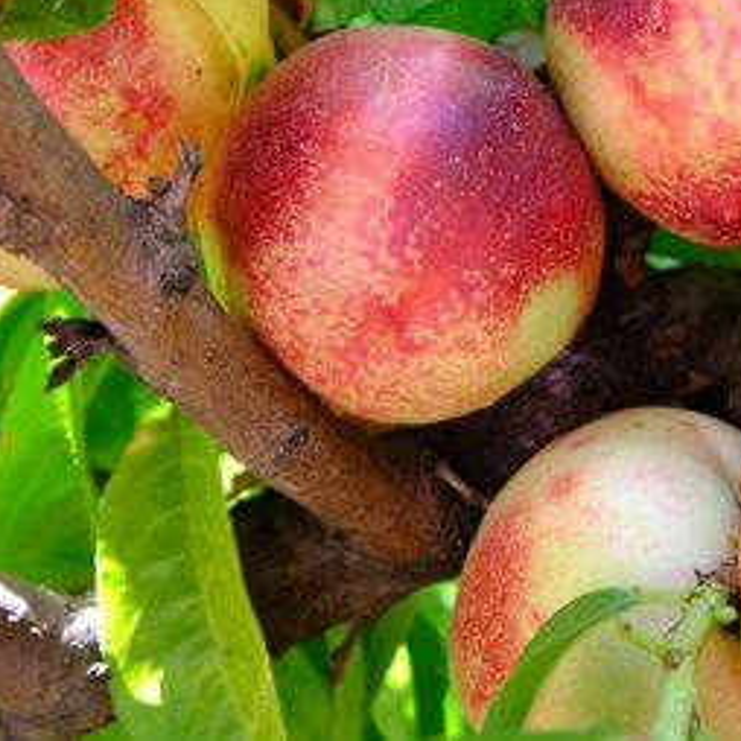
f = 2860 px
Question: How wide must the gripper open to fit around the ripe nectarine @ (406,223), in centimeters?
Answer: Close to 6.5 centimeters.

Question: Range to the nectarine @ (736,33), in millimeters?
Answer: It's about 473 millimeters away.

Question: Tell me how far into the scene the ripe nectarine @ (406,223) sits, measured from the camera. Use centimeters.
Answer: Close to 46.3 centimeters.

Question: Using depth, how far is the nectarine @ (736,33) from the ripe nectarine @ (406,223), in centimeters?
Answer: 6.3 centimeters

